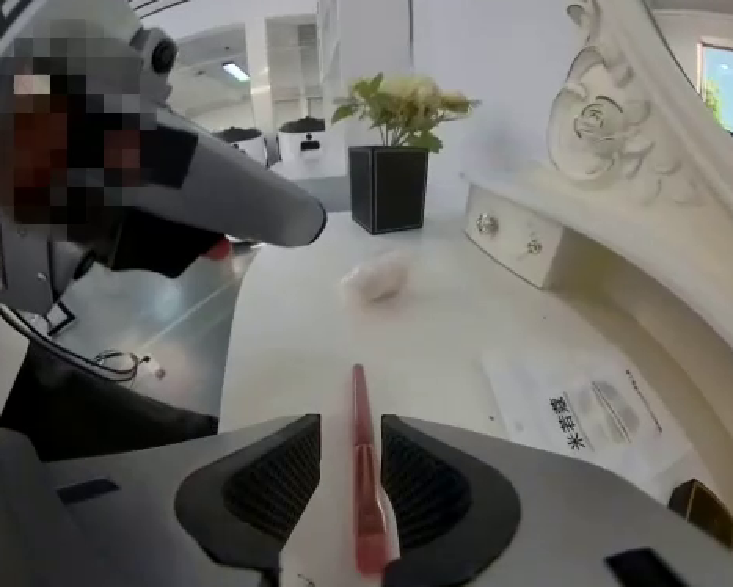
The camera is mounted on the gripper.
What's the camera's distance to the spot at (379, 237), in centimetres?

Approximately 33.2 cm.

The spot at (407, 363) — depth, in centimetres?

The spot at (407, 363) sits about 15.9 cm away.

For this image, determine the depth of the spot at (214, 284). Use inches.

67.9 in, roughly.

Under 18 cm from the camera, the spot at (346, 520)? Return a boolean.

True

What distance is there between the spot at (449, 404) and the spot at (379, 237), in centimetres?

25.0 cm or so.

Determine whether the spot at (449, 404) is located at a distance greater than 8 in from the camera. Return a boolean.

False

